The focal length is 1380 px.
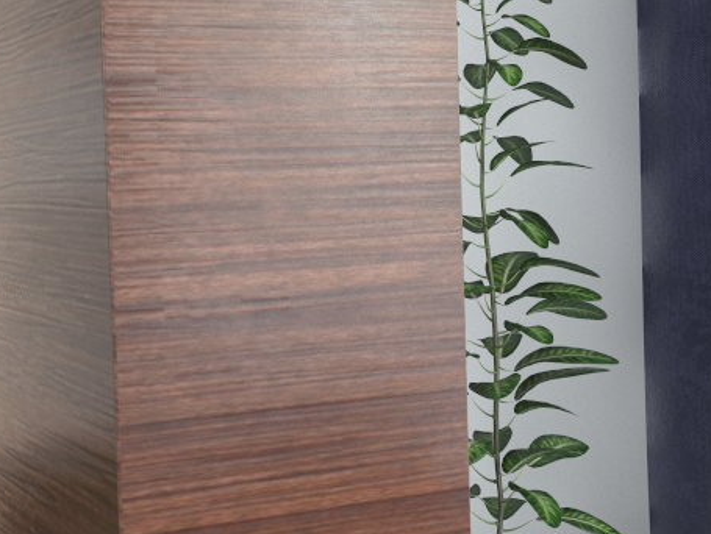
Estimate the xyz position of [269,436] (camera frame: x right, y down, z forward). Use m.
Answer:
(-0.10, 0.19, 1.59)

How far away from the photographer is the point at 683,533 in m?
3.14

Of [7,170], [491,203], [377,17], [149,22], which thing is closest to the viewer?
[149,22]

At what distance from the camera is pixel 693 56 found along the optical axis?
299cm

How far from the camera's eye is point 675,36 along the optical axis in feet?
9.87

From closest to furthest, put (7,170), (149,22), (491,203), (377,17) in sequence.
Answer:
(149,22), (377,17), (7,170), (491,203)

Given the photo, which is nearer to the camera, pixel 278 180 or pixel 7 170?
pixel 278 180

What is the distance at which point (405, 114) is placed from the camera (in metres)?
1.66

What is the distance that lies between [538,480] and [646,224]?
0.63 meters

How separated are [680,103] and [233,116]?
1.70m

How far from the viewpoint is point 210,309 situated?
155 cm

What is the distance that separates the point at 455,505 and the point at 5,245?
699 mm

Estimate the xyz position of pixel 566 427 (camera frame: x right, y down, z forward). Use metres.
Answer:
(0.47, 0.35, 3.11)

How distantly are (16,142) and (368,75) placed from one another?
0.49m

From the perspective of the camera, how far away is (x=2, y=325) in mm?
1907

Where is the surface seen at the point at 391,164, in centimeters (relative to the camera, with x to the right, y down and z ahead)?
(4, -12, 165)

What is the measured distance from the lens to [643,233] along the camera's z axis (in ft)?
10.4

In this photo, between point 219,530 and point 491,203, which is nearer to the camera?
point 219,530

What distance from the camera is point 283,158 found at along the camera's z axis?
62.3 inches

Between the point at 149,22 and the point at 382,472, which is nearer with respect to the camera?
the point at 149,22

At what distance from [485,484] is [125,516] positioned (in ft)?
5.26

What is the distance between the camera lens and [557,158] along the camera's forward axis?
10.0 feet

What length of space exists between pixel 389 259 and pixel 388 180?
0.10 meters
